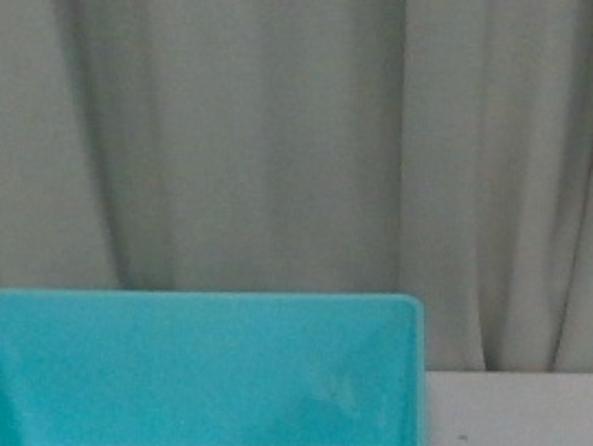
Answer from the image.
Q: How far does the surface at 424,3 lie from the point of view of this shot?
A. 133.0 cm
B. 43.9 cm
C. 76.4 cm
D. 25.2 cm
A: B.
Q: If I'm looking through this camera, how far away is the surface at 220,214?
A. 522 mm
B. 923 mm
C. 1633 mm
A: A.
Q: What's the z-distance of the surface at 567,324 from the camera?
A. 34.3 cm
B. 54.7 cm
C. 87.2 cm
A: B.
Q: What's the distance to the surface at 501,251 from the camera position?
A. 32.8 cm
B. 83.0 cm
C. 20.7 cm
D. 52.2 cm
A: D.
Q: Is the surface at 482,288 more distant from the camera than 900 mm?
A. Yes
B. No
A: B.
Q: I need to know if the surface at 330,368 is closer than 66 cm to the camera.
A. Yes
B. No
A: A.
